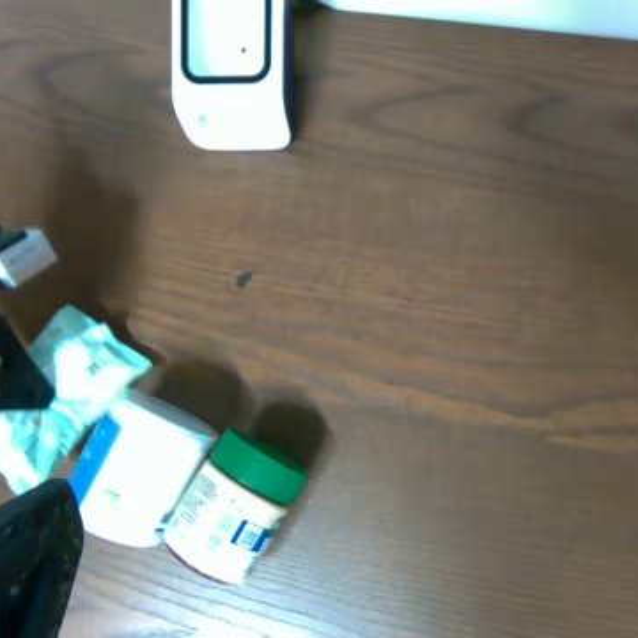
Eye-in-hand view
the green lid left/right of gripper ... Left.
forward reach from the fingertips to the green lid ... 9 inches.
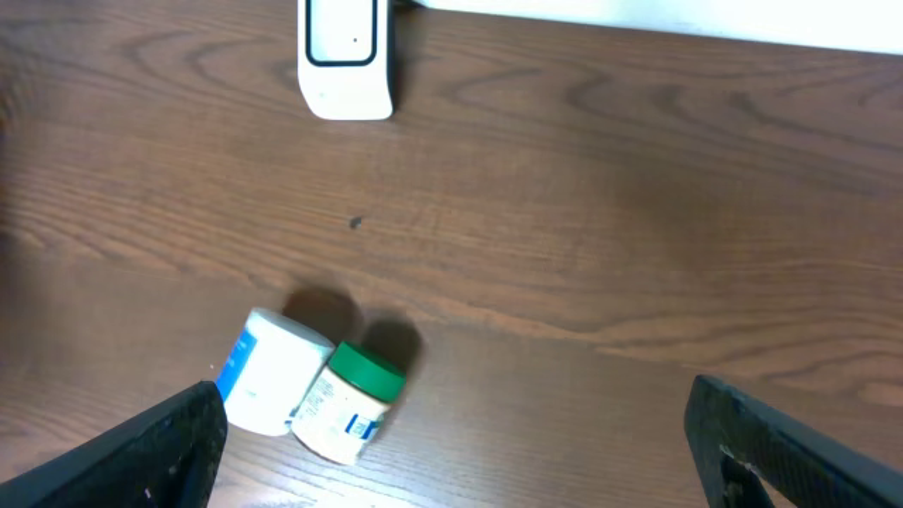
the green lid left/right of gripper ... Left.
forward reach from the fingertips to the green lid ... 9 inches.
